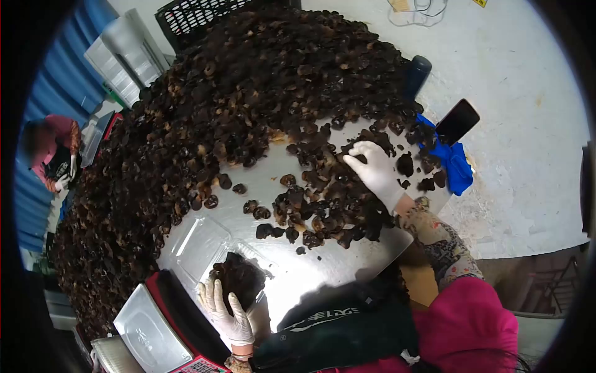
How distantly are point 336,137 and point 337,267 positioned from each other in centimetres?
32.2

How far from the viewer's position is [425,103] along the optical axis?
48.0 cm

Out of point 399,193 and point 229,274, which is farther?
point 229,274

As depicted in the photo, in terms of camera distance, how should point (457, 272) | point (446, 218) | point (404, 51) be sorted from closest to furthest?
point (457, 272)
point (404, 51)
point (446, 218)

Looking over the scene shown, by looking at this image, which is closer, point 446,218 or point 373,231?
point 373,231

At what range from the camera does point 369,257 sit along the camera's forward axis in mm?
394

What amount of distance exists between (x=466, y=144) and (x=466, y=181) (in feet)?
0.39

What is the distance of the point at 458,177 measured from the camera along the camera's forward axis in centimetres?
41.6

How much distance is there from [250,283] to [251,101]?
0.45 metres

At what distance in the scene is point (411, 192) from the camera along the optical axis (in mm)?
448

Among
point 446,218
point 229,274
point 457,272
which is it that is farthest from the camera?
point 446,218

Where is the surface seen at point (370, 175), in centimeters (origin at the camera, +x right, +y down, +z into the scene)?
(12.2, -2.6, 33.6)

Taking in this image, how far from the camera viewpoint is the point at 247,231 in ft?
1.40

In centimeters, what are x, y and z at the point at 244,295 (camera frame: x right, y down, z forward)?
(-12.9, 23.0, 35.2)

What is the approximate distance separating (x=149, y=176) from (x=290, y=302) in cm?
50.5

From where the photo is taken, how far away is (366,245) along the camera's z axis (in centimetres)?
40.2

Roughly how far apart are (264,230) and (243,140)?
0.24 meters

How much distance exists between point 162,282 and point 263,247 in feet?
1.08

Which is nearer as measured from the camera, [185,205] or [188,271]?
[188,271]

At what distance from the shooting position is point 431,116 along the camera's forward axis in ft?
1.59

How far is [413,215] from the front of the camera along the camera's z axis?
0.29 m

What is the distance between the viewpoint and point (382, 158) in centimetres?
33.7

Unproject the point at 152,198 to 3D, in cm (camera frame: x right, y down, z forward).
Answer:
(-44.1, 2.6, 42.7)
